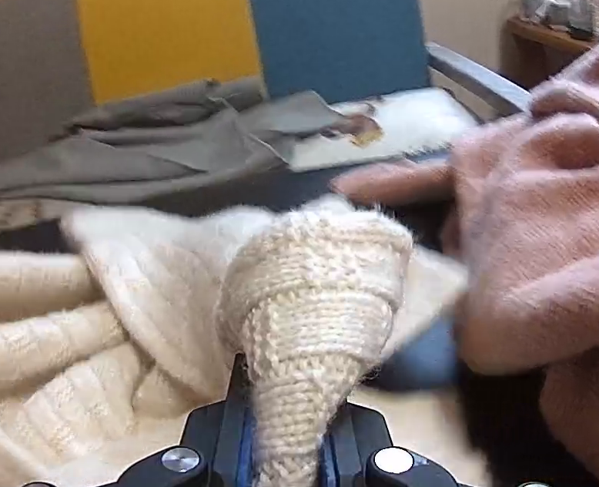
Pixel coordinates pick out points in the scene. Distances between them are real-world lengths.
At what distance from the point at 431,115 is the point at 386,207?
467 millimetres

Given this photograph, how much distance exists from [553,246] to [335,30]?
87.6cm

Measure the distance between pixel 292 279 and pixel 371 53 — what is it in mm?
972

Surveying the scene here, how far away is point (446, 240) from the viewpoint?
0.36m

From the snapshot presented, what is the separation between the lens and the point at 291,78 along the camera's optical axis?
973 mm

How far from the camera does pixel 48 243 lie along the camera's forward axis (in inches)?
19.45

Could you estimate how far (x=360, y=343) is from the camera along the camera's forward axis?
10.3cm

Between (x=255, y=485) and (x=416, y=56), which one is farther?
(x=416, y=56)

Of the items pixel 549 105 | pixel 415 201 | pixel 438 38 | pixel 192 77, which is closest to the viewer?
pixel 549 105

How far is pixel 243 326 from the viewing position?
11.1 centimetres

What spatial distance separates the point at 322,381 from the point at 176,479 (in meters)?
0.04

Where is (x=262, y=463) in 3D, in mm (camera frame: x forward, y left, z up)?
(87, 7, -44)

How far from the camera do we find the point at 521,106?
65.1 centimetres

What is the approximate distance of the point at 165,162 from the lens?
790mm

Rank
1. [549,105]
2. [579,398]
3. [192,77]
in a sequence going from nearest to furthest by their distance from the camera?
[579,398] → [549,105] → [192,77]

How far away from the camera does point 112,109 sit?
901 mm

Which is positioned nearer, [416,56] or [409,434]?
[409,434]

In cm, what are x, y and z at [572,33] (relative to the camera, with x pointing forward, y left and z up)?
(97.8, -70.8, 53.5)

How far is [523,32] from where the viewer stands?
3.705 ft

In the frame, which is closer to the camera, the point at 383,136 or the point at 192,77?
the point at 383,136

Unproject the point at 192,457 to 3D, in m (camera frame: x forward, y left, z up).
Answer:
(0.078, 0.019, -0.039)

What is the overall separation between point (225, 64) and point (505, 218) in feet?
2.79

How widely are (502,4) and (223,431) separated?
1475 millimetres
